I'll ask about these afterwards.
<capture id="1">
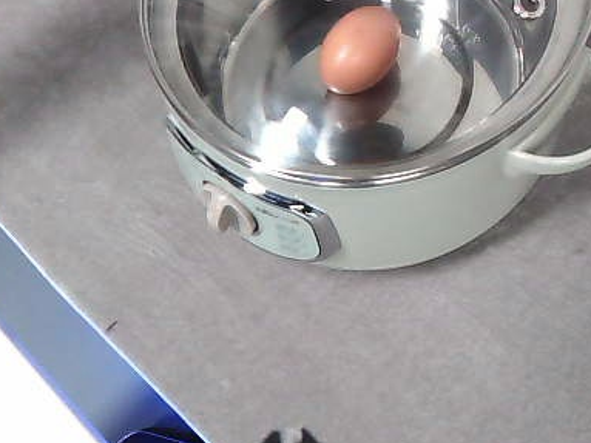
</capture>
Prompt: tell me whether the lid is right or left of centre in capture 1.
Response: Right.

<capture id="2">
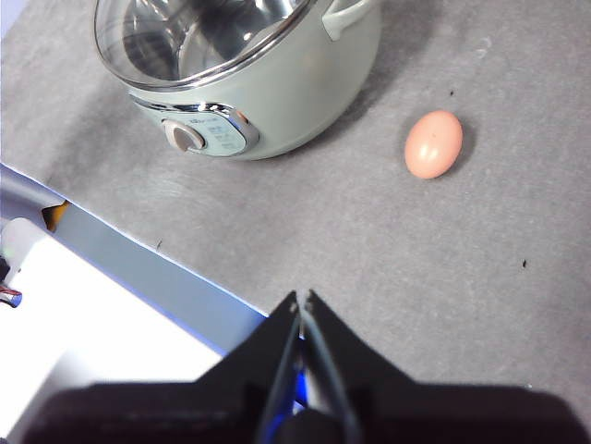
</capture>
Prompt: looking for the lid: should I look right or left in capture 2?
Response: Left.

